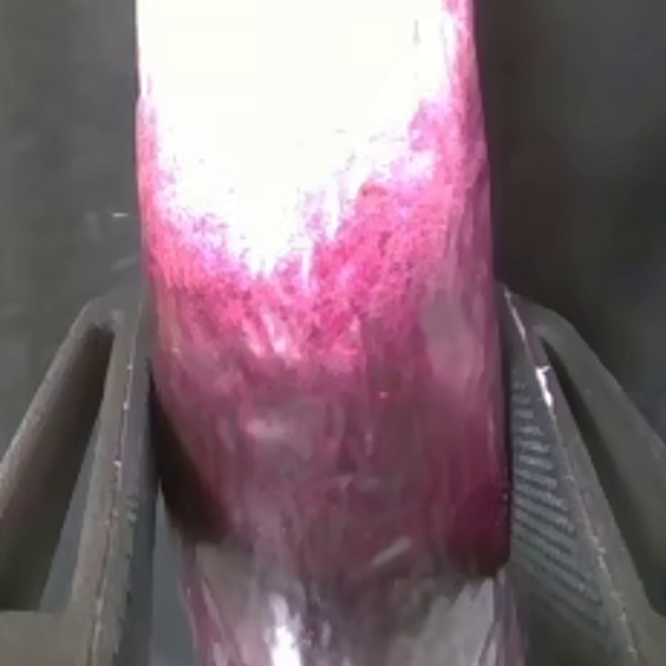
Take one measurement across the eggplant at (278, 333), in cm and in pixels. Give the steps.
True span ≈ 3.7 cm
Edges: (154, 342), (497, 319)
Apparent span = √((497 − 154)² + (342 − 319)²) = 344 px
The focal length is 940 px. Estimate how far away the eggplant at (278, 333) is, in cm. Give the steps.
Distance from the camera = focal length × true span ÷ apparent span = 940 × 3.7 ÷ 344 = 10.1 cm
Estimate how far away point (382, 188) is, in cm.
9.0
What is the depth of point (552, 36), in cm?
11.8
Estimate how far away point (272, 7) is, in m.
0.085
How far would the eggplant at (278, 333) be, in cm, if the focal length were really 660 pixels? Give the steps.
Distance from the camera = focal length × true span ÷ apparent span = 660 × 3.7 ÷ 344 = 7.1 cm
